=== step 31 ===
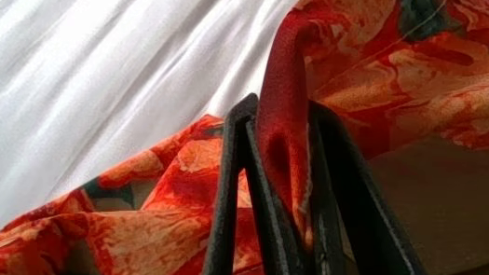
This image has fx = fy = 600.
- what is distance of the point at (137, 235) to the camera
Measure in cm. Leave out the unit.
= 17.9
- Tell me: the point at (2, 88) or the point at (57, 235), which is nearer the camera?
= point at (57, 235)
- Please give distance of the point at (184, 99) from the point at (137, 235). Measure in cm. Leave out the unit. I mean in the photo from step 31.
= 26.0
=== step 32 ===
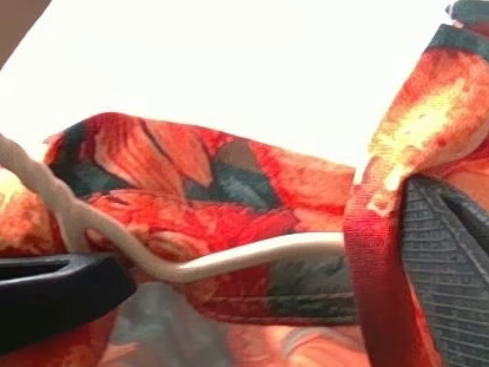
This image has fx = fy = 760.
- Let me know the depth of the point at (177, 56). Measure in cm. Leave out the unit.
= 75.1
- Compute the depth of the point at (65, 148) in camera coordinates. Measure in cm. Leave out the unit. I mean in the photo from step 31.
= 48.1
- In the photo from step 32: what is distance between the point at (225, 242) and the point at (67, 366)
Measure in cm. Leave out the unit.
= 4.5
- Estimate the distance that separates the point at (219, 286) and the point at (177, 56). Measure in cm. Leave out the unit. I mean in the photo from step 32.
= 61.3
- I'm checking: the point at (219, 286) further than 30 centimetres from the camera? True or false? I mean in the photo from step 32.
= False.
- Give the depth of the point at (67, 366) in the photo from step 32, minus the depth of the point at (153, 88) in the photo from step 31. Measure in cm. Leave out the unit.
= -28.8
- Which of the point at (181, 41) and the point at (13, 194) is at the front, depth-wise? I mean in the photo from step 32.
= point at (13, 194)
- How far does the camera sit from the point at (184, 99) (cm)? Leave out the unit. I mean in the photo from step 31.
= 43.3
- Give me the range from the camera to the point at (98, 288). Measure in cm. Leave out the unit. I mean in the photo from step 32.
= 15.1
